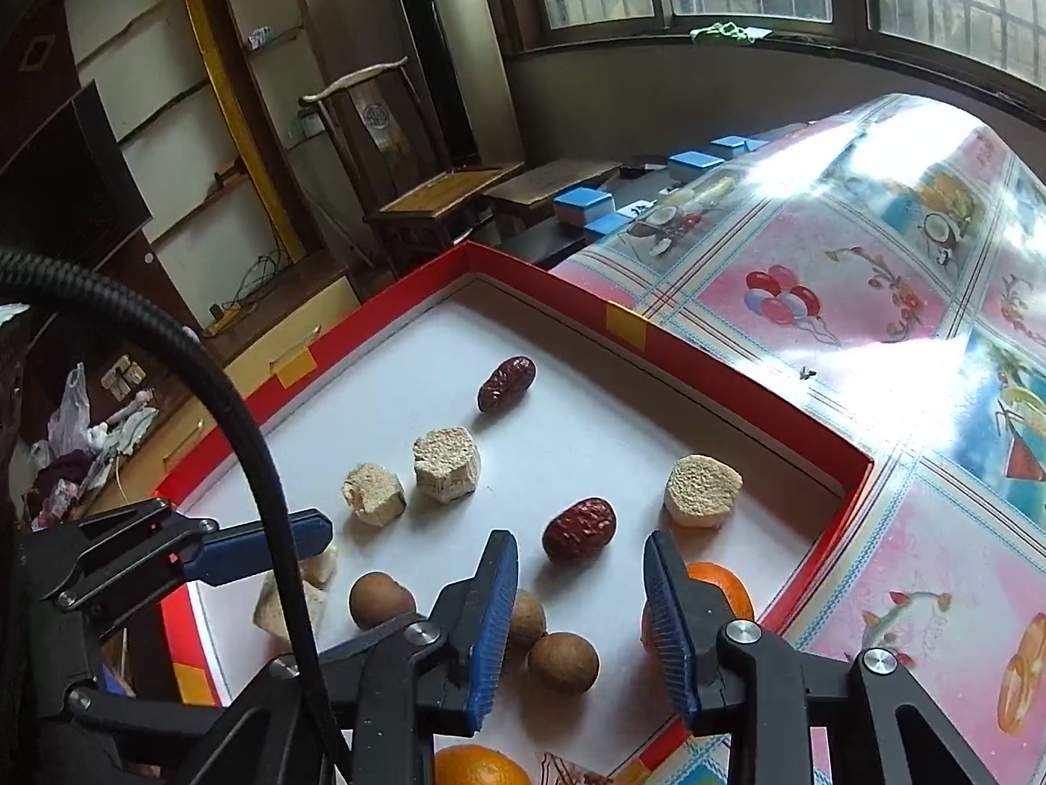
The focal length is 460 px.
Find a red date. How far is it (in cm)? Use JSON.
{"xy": [514, 376], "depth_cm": 20.6}
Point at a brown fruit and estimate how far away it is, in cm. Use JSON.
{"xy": [563, 659], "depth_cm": 12.5}
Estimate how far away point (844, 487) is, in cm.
15.5
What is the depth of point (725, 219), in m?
0.259
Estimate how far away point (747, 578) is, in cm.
14.9
